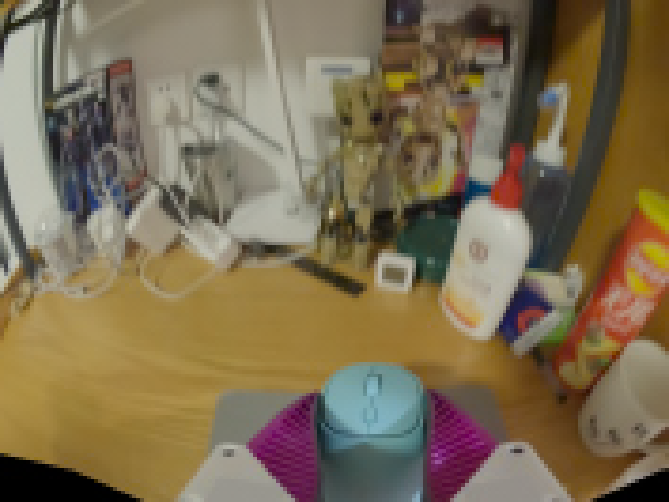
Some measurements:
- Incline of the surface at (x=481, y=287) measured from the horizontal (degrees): 90
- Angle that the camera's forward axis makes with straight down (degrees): 54
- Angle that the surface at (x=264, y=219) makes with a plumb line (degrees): 87
